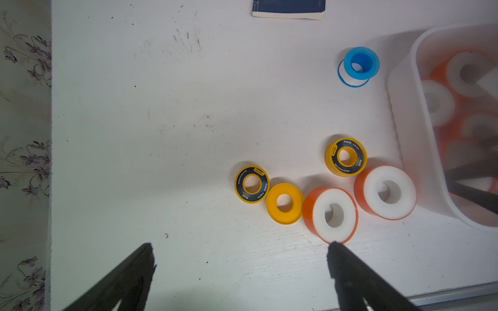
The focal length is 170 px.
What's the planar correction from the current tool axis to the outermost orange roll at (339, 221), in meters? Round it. It's 0.13 m right and 0.10 m down in the gripper's frame.
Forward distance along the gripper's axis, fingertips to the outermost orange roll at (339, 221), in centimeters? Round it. About 11 cm along the axis.
